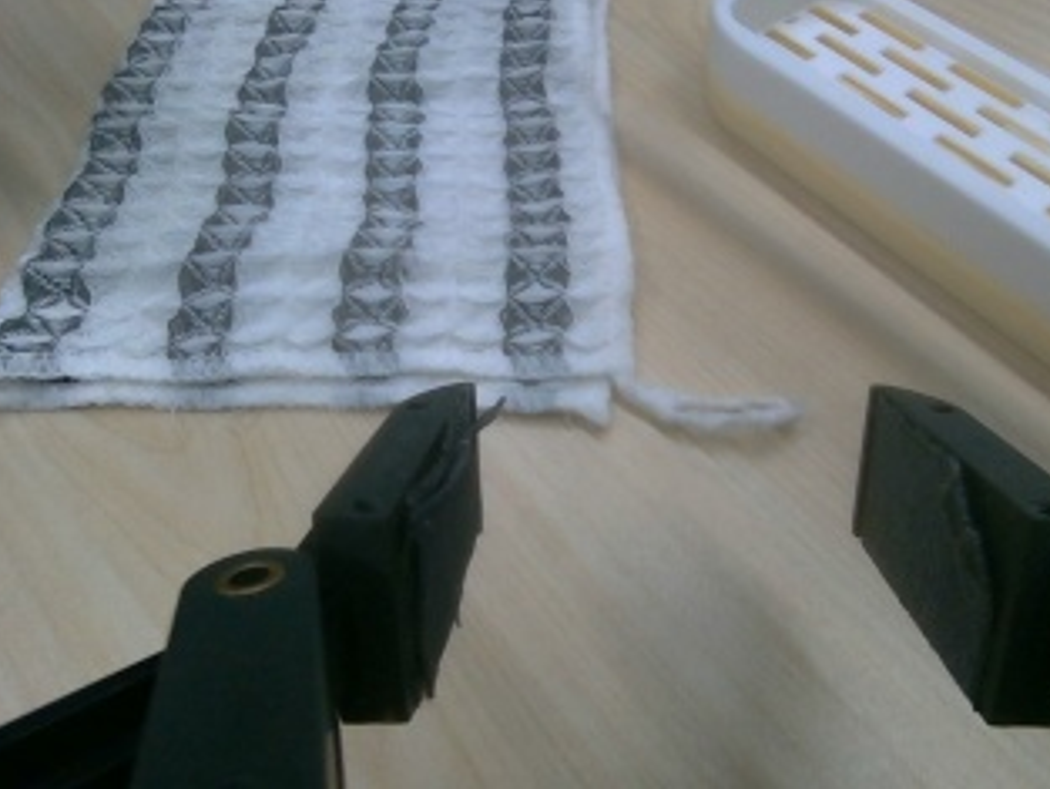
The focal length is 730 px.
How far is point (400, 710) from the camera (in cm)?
6.9
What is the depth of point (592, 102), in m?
0.200
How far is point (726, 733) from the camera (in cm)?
11.9
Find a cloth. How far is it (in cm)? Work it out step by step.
Position in the image: (333, 233)
Edge pixels: (69, 190), (619, 203)
Size in pixels = sqrt((619 - 69)^2 + (203 - 190)^2) = 550 px
True size ≈ 13.5 cm
Depth = focal length * true size / size in pixels = 730 * 13.5 / 550 = 17.9 cm
